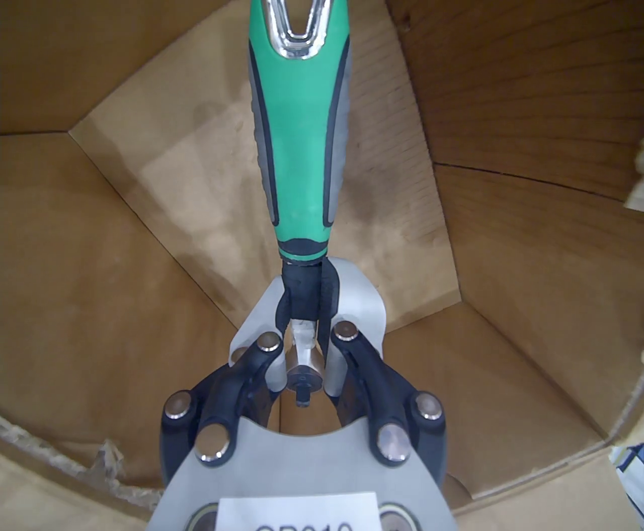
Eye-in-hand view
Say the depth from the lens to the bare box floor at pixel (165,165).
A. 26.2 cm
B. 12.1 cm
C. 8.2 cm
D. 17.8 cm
D. 17.8 cm

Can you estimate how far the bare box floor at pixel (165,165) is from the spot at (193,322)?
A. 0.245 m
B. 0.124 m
B. 0.124 m

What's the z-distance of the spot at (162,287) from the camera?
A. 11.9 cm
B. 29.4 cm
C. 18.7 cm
C. 18.7 cm

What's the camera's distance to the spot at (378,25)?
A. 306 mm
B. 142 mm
B. 142 mm

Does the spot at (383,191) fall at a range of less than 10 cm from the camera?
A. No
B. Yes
A. No

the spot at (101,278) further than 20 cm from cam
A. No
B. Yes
A. No

